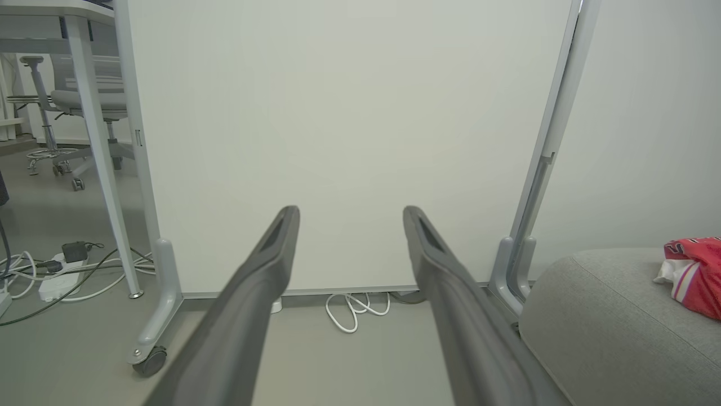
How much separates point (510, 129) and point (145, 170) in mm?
893

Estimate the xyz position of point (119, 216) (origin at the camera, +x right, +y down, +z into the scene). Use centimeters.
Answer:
(-68.3, 6.2, 75.7)

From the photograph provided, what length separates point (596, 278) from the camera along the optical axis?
0.494m

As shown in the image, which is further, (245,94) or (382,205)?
(382,205)

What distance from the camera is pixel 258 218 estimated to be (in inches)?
27.40

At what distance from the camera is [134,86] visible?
21.96 inches

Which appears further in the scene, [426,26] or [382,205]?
[382,205]

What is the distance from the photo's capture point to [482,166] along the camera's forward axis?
736 millimetres

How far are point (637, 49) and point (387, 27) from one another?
666mm

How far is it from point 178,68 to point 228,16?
150 millimetres

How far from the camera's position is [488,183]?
0.757 metres

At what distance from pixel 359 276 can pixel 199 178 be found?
1.614ft

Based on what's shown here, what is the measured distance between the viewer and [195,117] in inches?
23.44

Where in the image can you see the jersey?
(695, 270)

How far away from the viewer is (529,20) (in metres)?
0.621

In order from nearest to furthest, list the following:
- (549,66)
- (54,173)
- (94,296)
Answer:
1. (549,66)
2. (94,296)
3. (54,173)

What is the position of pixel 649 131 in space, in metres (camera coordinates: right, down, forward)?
(0.839, -0.184, 0.765)

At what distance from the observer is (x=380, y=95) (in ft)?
2.082
